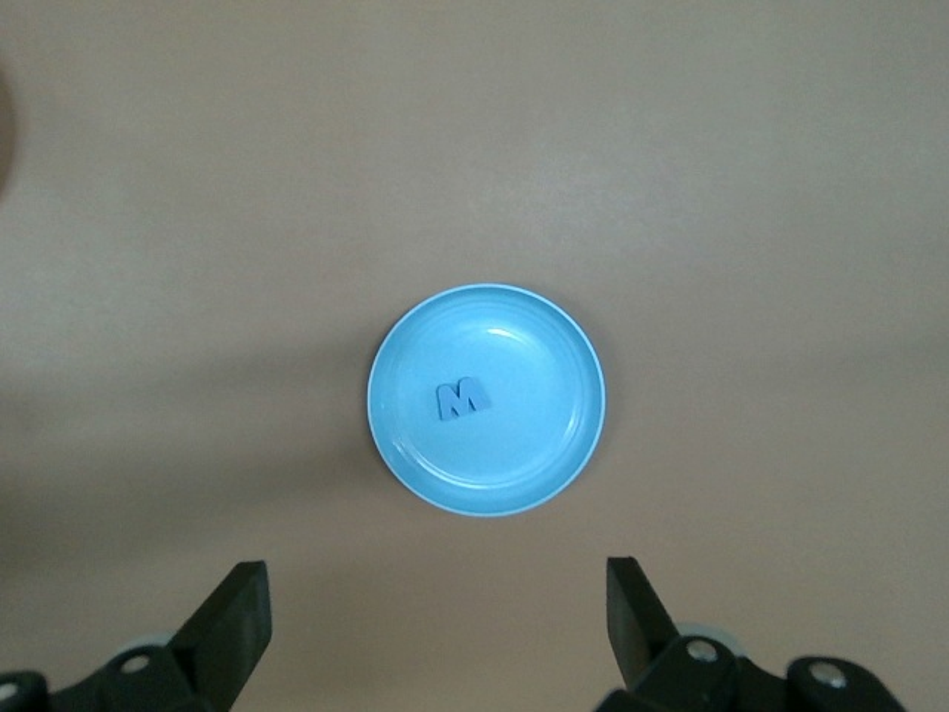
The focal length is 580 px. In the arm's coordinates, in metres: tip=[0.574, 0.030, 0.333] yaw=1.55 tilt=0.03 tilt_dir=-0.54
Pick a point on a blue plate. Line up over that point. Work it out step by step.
Blue plate: at (490, 392)
Going straight down, the gripper lands at: (466, 374)
Gap right in the image ~ 0.019 m
Gap up in the image ~ -0.017 m
Image right, in the arm's axes = (cos(yaw), sin(yaw)) = (cos(1.55), sin(1.55)) = (0.021, 1.000)
Image up, in the arm's axes = (-sin(yaw), cos(yaw)) = (-1.000, 0.021)
Move = gap right * image right + gap up * image up = 0.019 * (0.021, 1.000) + (-0.017) * (-1.000, 0.021) = (0.017, 0.019) m
Target = tip + move = (0.574, 0.030) + (0.017, 0.019) = (0.591, 0.049) m
Length of the move = sqrt(0.017**2 + 0.019**2) = 0.025 m
Lined up already (within 0.02 m)? 0.025 >= 0.02, so no
